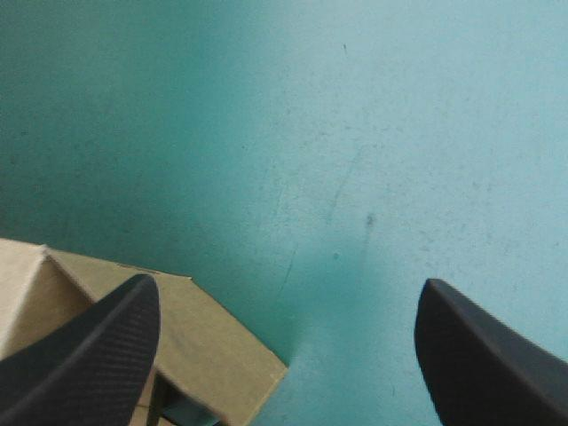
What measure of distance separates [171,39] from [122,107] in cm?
7.3

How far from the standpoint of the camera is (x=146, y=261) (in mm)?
357

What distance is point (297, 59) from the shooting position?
36.6 centimetres

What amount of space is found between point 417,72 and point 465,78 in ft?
0.120

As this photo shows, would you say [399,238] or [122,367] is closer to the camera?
[122,367]

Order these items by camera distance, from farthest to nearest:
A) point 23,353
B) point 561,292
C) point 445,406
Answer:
point 561,292 > point 445,406 > point 23,353

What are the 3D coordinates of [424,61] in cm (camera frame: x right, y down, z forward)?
(11.3, -10.4, 35.1)

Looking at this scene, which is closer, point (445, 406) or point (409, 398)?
point (445, 406)

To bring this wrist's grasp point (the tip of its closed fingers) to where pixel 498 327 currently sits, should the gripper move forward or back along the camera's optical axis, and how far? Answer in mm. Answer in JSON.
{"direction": "back", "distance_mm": 29}

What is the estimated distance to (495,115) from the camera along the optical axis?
33.7 cm

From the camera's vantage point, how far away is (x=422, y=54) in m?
0.352

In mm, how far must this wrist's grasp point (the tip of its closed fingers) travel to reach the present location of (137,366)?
41

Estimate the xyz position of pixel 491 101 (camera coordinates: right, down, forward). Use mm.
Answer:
(160, -70, 339)

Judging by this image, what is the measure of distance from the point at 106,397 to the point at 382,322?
264mm

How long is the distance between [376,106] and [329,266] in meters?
0.132

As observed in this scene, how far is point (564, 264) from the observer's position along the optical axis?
0.314 metres

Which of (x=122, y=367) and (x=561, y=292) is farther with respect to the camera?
(x=561, y=292)

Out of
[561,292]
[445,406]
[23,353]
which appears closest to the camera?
[23,353]

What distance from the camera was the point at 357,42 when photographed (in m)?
0.361

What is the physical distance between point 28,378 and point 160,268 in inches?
11.46

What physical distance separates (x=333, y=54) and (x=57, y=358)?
32.9cm

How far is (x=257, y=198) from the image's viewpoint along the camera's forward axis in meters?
0.353

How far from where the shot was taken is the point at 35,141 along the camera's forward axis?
38.3 cm

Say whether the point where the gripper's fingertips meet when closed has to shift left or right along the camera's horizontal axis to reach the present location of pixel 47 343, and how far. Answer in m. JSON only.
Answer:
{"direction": "left", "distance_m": 0.046}

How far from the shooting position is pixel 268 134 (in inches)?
14.16

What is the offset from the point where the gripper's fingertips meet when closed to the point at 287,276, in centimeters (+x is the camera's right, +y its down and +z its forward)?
(0.3, 3.3, 21.8)

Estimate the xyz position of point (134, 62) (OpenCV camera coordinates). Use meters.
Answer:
(-0.129, -0.113, 0.384)
